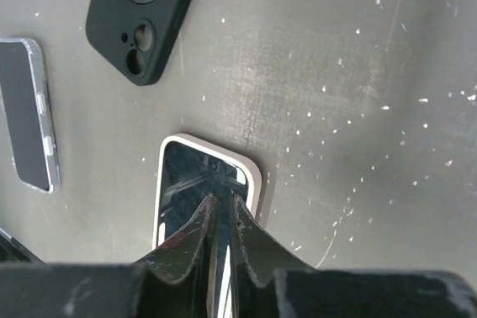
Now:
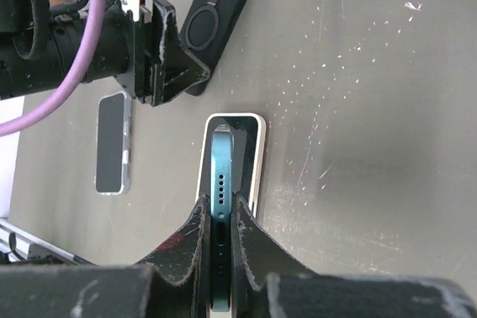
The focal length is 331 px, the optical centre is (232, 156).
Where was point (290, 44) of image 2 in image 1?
[322, 39]
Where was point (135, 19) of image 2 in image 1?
out of view
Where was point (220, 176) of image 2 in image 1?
moved
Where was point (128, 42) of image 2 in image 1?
out of view
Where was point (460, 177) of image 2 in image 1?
out of view
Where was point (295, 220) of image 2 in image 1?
out of view
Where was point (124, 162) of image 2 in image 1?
[48, 154]
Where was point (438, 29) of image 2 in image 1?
out of view
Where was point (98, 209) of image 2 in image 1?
[27, 196]
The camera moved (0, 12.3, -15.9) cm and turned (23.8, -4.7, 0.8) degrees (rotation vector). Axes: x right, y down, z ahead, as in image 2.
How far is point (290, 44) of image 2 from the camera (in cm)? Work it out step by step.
Same point in image 1: (322, 39)
Lens distortion: small
Corrected for the turn = (322, 39) rotated by (-23.8, 4.7, -0.8) degrees = (346, 179)
Disparity in y = 179 - 44 = 135 px
Pixels from centre = 179 - 156 = 23 px
Depth = (focal length · move down - pixels from centre · move ahead) / disparity = (331 · 12.3 - 23 · (-15.9)) / 135 = (4071.3 - (-365.7)) / 135 = 4437 / 135 = 32.9 cm
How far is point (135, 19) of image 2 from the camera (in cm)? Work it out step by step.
Same point in image 1: out of view, so can't triangulate
Estimated depth ≈ 26.0 cm
